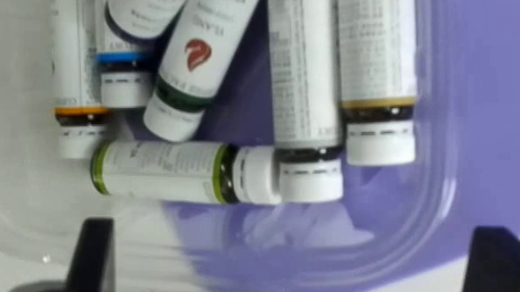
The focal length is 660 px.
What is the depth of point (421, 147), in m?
0.23
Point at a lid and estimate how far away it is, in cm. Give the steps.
Pixel: (308, 179)
Edges: (278, 184), (342, 179)
Apparent size = sqrt((342 - 278)^2 + (184 - 179)^2) = 64 px
True size: about 2.2 cm
Depth = focal length * true size / apparent size = 660 * 2.2 / 64 = 22.7 cm
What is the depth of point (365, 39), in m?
0.21
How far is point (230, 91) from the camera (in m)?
0.26
